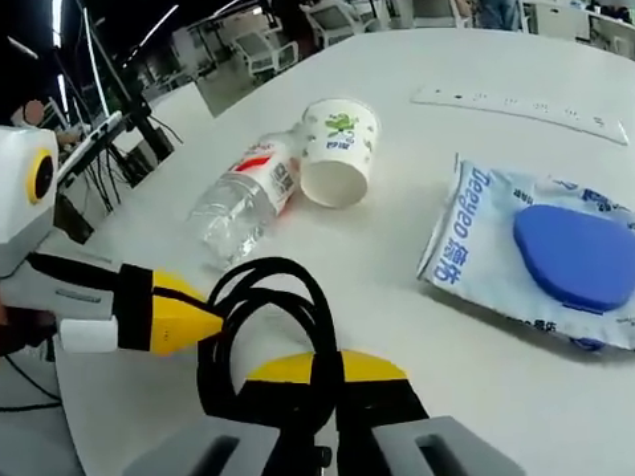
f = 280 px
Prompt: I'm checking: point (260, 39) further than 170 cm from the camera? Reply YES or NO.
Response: YES

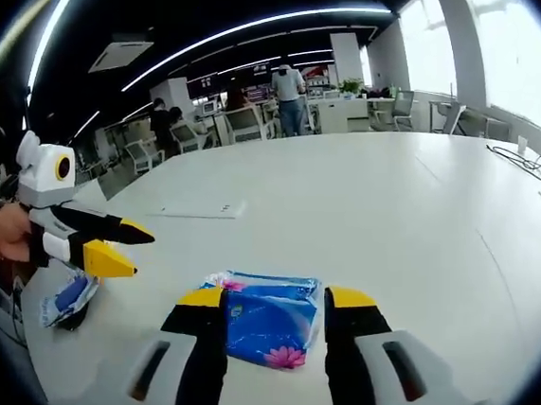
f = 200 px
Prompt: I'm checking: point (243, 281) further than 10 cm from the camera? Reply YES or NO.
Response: YES

